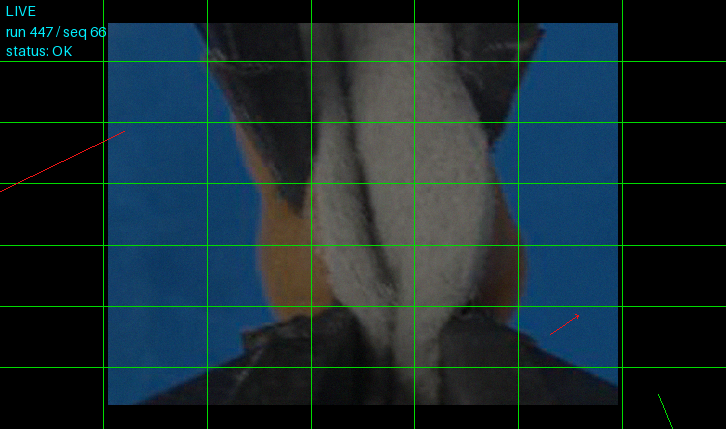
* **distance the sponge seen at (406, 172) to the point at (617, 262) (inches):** 8.3
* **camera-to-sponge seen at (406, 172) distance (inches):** 6.0
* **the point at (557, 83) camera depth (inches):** 15.1
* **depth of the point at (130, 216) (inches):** 14.6
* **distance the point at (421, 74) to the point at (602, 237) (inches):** 8.2
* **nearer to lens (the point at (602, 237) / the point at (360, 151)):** point at (360, 151)
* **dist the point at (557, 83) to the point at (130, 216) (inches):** 6.3
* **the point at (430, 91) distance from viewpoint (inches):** 6.2
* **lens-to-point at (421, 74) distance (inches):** 6.2
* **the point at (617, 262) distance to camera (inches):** 13.6
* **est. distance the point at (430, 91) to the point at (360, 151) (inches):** 0.5
